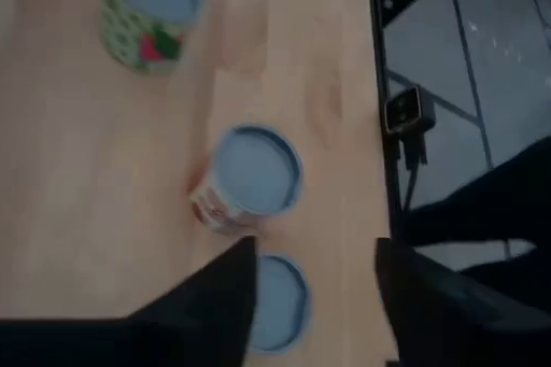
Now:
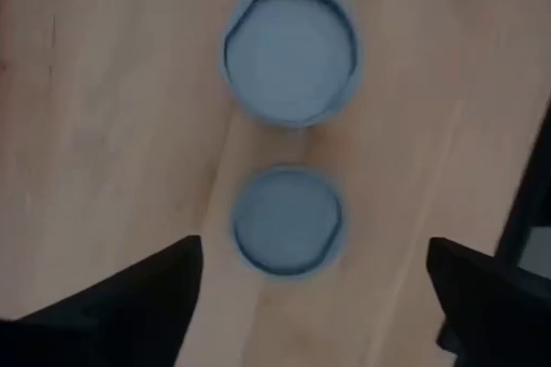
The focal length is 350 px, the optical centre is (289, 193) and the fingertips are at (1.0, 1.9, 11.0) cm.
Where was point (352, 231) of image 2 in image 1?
[314, 298]
